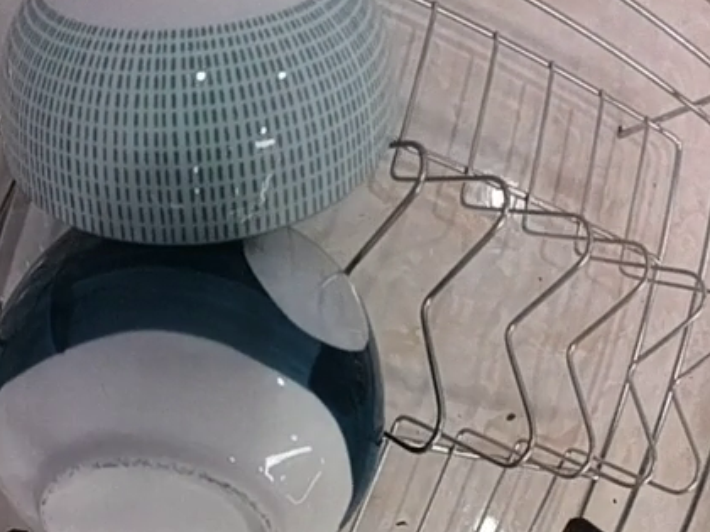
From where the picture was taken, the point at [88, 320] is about 11.2 cm away.
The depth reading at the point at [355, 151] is 13.4 cm.
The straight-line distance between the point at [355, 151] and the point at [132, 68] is 5.3 cm.
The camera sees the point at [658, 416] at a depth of 30.7 cm.
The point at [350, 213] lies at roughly 24.4 cm from the camera.
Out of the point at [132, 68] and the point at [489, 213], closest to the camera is the point at [132, 68].
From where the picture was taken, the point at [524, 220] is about 27.2 cm away.
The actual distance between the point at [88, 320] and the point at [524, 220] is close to 21.0 cm.
